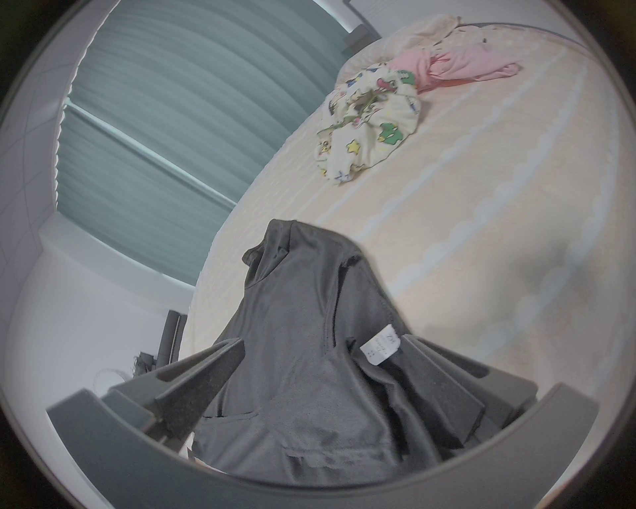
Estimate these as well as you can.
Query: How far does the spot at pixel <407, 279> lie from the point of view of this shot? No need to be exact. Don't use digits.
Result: fourteen centimetres
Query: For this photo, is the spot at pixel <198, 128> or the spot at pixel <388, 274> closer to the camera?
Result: the spot at pixel <388, 274>
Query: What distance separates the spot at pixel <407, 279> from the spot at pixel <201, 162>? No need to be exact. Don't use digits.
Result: one hundred seventy-eight centimetres
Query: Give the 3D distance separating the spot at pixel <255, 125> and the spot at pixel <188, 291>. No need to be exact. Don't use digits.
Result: two hundred thirty-four centimetres
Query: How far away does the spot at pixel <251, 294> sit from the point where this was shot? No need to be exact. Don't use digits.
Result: thirty-one centimetres
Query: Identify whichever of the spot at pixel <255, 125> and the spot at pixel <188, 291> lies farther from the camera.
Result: the spot at pixel <188, 291>
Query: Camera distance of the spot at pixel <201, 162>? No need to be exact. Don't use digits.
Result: one hundred twenty-four centimetres
